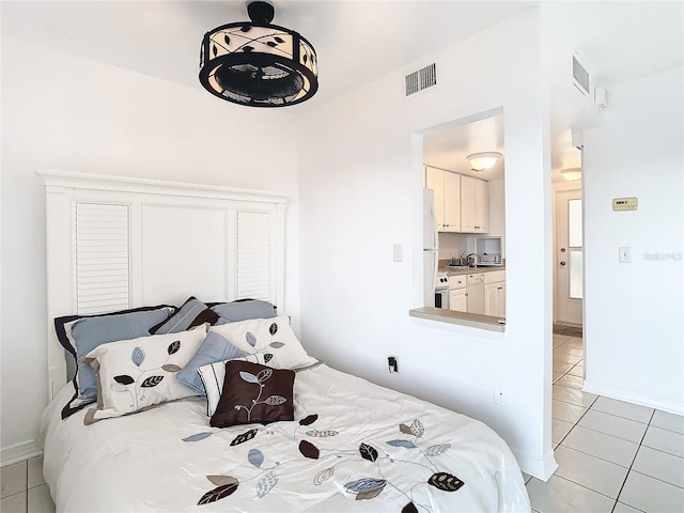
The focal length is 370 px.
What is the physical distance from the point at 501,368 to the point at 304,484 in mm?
1368

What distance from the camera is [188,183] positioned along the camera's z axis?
278 centimetres

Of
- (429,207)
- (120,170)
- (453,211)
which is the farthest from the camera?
(453,211)

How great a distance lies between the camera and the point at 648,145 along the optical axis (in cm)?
286

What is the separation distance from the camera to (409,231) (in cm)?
256

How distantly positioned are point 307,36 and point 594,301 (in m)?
3.05

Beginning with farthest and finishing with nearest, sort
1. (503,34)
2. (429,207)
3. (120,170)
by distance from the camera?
(429,207) → (120,170) → (503,34)

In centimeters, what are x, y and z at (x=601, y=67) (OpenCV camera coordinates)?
(182, -132, 261)

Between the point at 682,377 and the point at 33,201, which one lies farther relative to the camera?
the point at 682,377

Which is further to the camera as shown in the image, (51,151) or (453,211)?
(453,211)

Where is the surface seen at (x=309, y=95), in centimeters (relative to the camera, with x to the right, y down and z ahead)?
(-16, -80, 185)

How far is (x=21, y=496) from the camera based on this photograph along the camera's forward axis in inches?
74.6

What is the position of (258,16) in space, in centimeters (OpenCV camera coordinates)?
(-43, -123, 190)

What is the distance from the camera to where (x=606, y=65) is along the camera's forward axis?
2.58 meters

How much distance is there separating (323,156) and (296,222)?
676mm

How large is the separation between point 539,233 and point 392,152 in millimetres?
1165

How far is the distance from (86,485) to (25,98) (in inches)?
87.6

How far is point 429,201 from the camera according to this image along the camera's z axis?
131 inches

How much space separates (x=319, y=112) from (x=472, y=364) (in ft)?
7.87

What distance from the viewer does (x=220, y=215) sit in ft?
9.63

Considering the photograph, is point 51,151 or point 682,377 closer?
point 51,151

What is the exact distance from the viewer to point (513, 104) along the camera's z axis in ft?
6.66

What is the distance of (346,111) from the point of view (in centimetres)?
301
